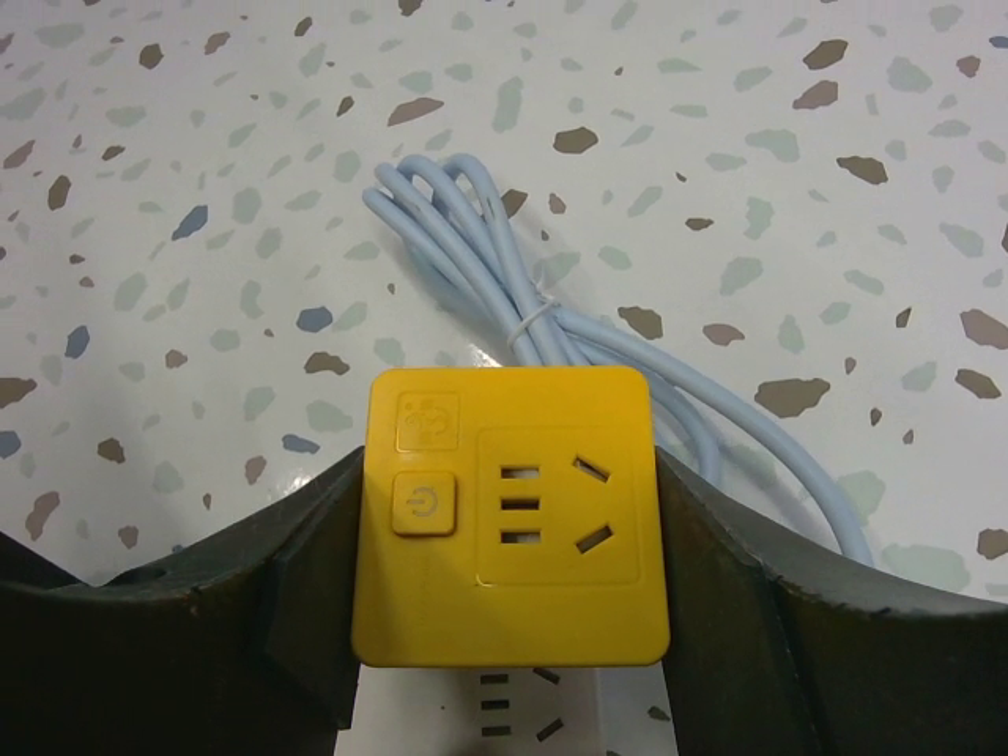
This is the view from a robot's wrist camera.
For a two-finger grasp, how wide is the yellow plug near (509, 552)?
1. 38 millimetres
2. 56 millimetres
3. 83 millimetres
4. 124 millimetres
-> 2
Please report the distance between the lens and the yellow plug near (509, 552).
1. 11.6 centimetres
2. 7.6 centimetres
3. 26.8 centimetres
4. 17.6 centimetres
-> 1
